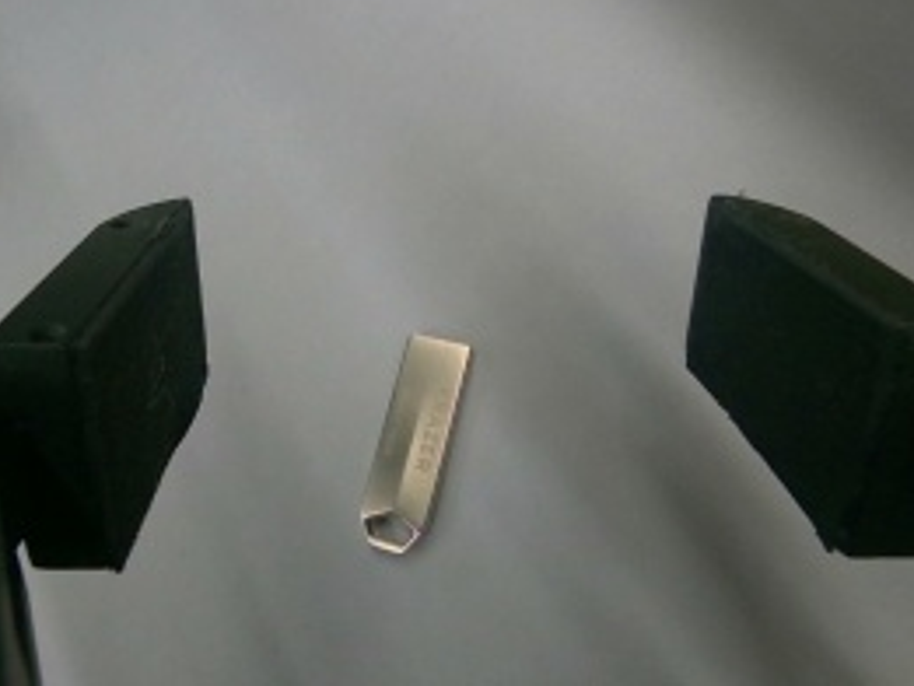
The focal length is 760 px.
<question>Find the true width of the USB stick at x=418, y=439. Use m. Digits only.</question>
<answer>0.012</answer>
<question>Determine the length of the USB stick at x=418, y=439. Use m. Digits only.</question>
<answer>0.038</answer>
